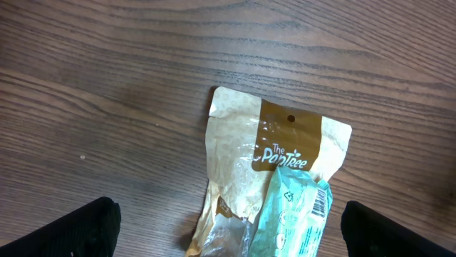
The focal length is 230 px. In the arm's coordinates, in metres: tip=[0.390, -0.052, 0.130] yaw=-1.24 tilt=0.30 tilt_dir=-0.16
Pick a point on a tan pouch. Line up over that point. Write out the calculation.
Tan pouch: pixel (265, 135)
Spot straight below the gripper: (209, 144)
Error right in the picture ≈ 0.048 m
Error up in the picture ≈ 0.009 m
Picture right, in the arm's axes = (cos(yaw), sin(yaw)) = (cos(-1.24), sin(-1.24)) = (0.325, -0.946)
Picture up, in the arm's axes = (-sin(yaw), cos(yaw)) = (0.946, 0.325)
Move = error right * picture right + error up * picture up = 0.048 * (0.325, -0.946) + 0.009 * (0.946, 0.325) = (0.024, -0.042) m
New position = tip + move = (0.390, -0.052) + (0.024, -0.042) = (0.414, -0.094) m
Distance to move = sqrt(0.024^2 + (-0.042)^2) = 0.048 m
Lined up already (within 0.02 m)? 0.048 >= 0.02, so no
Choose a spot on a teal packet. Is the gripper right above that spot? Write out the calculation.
Teal packet: pixel (295, 210)
Spot straight below the gripper: (209, 144)
Error right in the picture ≈ 0.072 m
Error up in the picture ≈ -0.055 m
Picture right, in the arm's axes = (cos(yaw), sin(yaw)) = (cos(-1.24), sin(-1.24)) = (0.325, -0.946)
Picture up, in the arm's axes = (-sin(yaw), cos(yaw)) = (0.946, 0.325)
Move = error right * picture right + error up * picture up = 0.072 * (0.325, -0.946) + (-0.055) * (0.946, 0.325) = (-0.029, -0.086) m
New position = tip + move = (0.390, -0.052) + (-0.029, -0.086) = (0.361, -0.138) m
Distance to move = sqrt((-0.029)^2 + (-0.086)^2) = 0.091 m
Lined up (within 0.02 m)? 0.091 >= 0.02, so no
